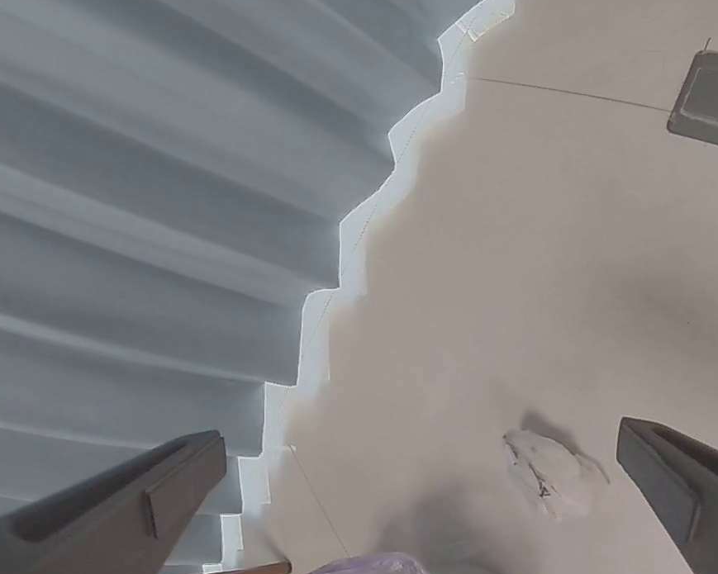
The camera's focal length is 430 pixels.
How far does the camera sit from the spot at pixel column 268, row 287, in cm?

Roughly 81.9 cm.

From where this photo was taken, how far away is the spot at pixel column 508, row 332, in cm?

Roughly 52.1 cm.

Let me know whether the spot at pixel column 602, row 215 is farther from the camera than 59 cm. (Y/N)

N

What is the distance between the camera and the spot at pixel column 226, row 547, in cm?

99.1 cm, roughly.

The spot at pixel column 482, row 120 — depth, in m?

0.628 m, roughly.

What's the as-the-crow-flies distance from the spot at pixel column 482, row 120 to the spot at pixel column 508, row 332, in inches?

Best guess: 13.4 in.

